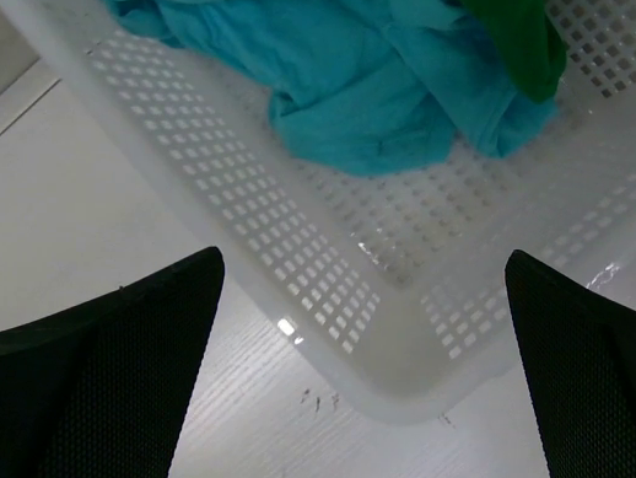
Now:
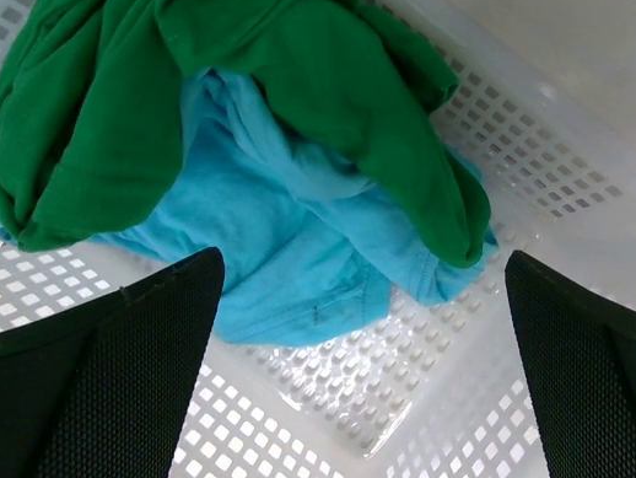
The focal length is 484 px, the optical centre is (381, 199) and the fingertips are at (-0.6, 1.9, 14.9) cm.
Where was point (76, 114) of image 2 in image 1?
out of view
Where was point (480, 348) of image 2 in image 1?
[519, 213]
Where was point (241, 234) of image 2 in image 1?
[327, 59]
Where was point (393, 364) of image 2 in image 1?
[440, 210]
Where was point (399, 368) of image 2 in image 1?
[445, 215]
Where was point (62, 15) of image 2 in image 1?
out of view
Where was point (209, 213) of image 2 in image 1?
[302, 34]
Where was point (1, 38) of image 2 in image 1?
out of view
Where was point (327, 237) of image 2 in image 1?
[404, 78]
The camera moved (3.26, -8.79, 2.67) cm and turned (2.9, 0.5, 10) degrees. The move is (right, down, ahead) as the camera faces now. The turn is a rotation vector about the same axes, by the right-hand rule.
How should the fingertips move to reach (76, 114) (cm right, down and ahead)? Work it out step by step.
In image 1: out of view, so can't triangulate
Estimated depth ≈ 17.5 cm
Right of the camera ≈ -11.2 cm
Down from the camera ≈ -3.1 cm
From the fingertips = (right, down, depth) - fingertips = (-11.2, -3.1, 17.5) - (-0.6, 1.9, 14.9) = (-10.6, -5.0, 2.6) cm
Is that point where the fingertips would close? no
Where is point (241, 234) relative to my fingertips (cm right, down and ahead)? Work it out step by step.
In image 1: (327, 59)
Lens distortion: small
With the camera's turn undone = (327, 59) rotated by (-2.9, -0.5, -10) degrees = (302, 97)
Shift in y = 97 - 234 = -137 px
Pixels from centre = 97 - 199 = -102 px
Depth = (focal length × move down - pixels from centre × move ahead) / shift = (484 × (-8.79) - (-102) × 2.67) / (-137) = (-4254.36 - (-272.34)) / (-137) = -3982.02 / (-137) = 29.1 cm
Right of the camera = (x - centre x) × depth / focal length = (241 - 381) × 29.1 / 484 = -8.4 cm
Down from the camera = (y - centre y) × depth / focal length = (234 - 199) × 29.1 / 484 = 2.1 cm
From the fingertips = (right, down, depth) - fingertips = (-8.4, 2.1, 29.1) - (-0.6, 1.9, 14.9) = (-7.8, 0.2, 14.2) cm
Is that point where the fingertips would close? no
